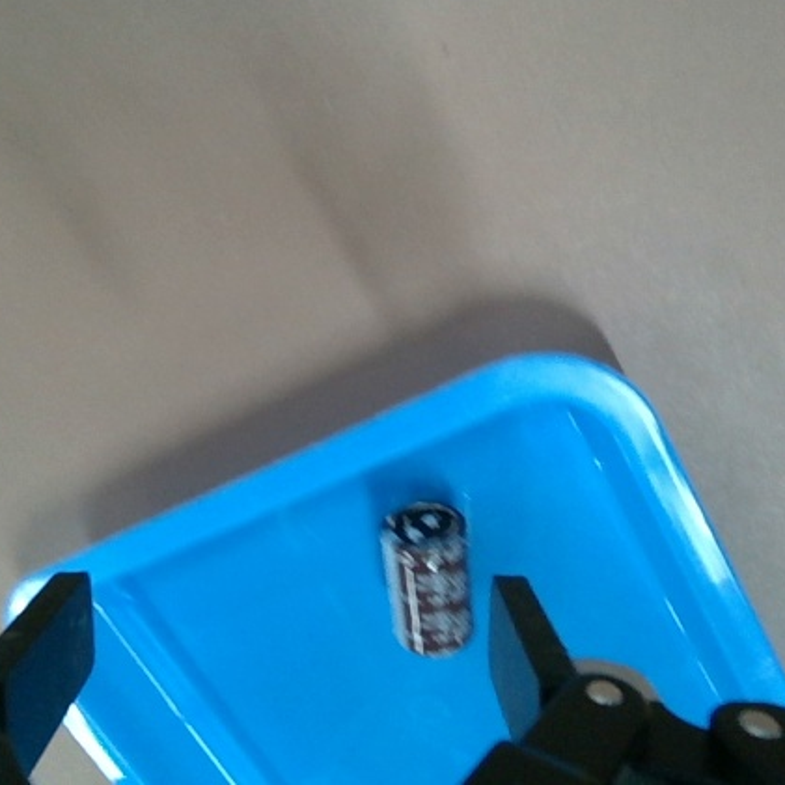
Operator: Is the blue tray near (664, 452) found on the right side of the jaws from the camera's view?
Robot: yep
Operator: What lateral offset do the fingertips have to make up to be aligned with the dark capacitor in m? No need to be exact. Reply in plain English.
Robot: Around 0.04 m to the right.
Operator: how far ahead of the gripper tips is the blue tray along its axis
In m, please. No need to be exact. Reply in plain English.
Robot: The blue tray: 0.05 m.
Operator: Is the dark capacitor beyond where the jaws end up after a 0.15 m advance along their pointing direction?
Robot: nope
